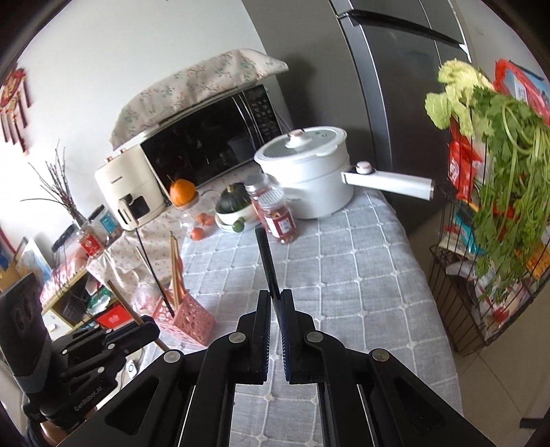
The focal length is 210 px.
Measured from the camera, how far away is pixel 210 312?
41.9 cm

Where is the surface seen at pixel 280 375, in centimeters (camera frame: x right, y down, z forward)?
(0.6, 20.5, 28.0)

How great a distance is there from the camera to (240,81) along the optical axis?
1.639ft

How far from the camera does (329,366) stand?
0.06 m

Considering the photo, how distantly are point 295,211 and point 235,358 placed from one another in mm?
458

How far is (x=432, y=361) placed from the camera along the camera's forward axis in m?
0.20

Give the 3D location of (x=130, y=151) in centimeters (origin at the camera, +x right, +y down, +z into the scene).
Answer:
(-52.3, -32.3, 57.3)

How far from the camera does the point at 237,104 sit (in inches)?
21.86

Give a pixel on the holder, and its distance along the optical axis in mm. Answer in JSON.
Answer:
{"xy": [189, 319], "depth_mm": 336}

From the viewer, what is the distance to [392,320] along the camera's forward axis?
0.28 metres

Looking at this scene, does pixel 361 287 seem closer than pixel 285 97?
Yes

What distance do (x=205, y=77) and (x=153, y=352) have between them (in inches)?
29.44

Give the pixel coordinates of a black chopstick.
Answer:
(266, 261)

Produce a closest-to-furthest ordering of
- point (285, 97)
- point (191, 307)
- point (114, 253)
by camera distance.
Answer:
1. point (191, 307)
2. point (114, 253)
3. point (285, 97)

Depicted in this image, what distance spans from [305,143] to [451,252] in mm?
428

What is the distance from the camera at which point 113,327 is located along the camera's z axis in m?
0.91

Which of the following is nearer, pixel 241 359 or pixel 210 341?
pixel 241 359

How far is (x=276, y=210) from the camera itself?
44.0 cm

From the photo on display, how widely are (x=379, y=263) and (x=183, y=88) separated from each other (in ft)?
2.24
